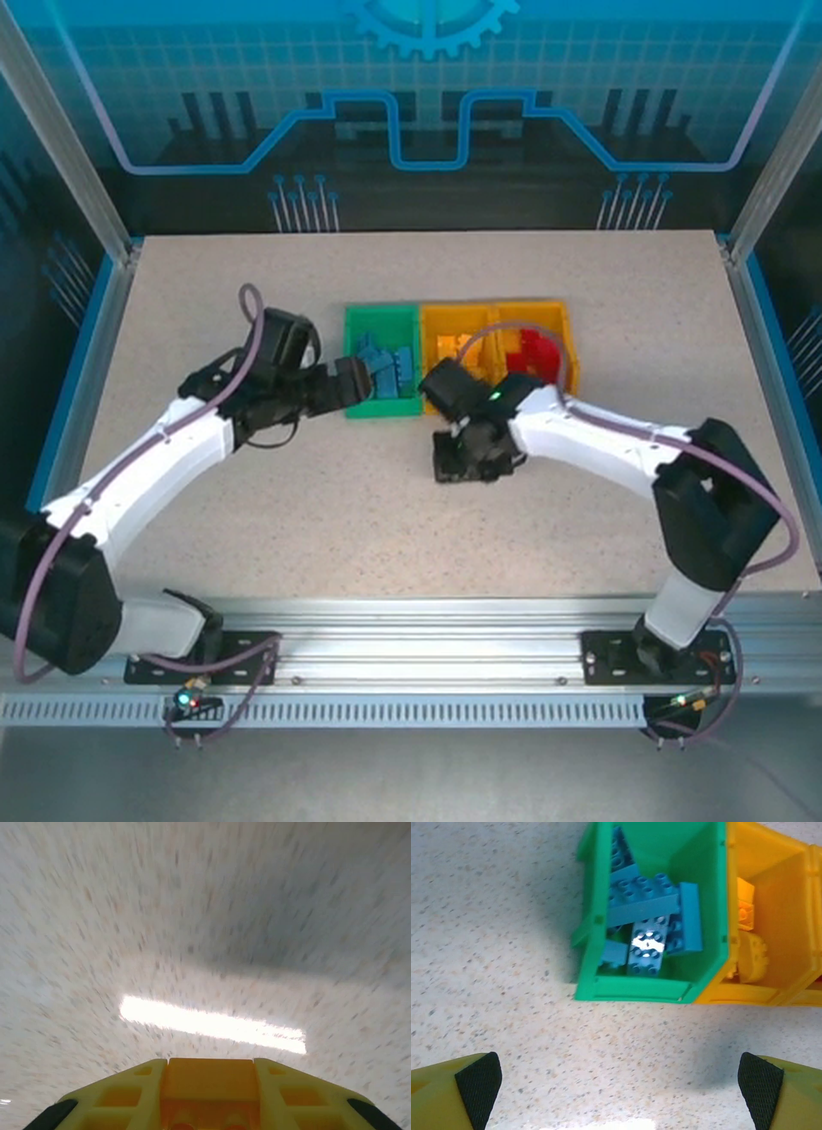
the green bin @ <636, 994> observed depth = 0.227 m
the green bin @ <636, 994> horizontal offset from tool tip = right by 0.014 m
